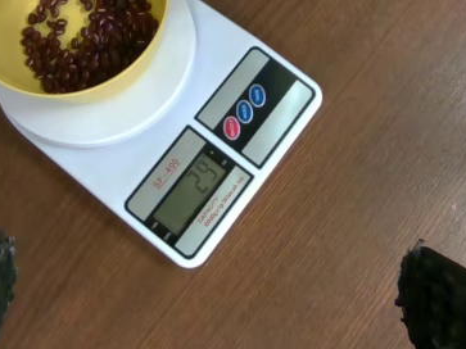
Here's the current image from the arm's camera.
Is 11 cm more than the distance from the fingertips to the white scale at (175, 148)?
No.
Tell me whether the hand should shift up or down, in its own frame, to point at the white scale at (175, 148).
Down.
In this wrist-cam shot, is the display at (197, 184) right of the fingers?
No.
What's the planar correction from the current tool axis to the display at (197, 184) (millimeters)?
11 mm to the left, 86 mm down.
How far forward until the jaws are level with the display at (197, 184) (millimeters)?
155 mm.
